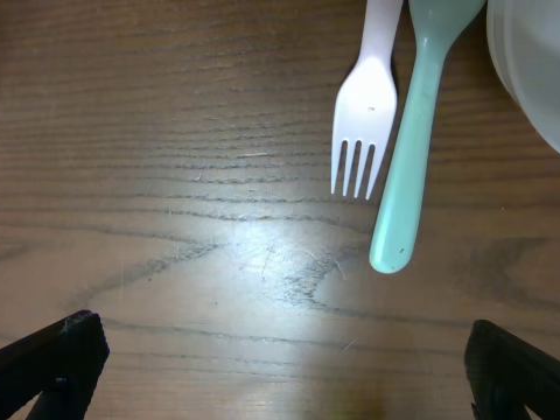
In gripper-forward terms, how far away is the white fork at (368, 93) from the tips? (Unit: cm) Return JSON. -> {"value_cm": 9.0}
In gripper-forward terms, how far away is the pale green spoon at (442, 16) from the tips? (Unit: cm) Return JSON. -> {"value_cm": 9.0}
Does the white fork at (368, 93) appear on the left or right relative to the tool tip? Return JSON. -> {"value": "right"}
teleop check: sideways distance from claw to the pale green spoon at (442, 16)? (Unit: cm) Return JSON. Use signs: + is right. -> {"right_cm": 6.2}
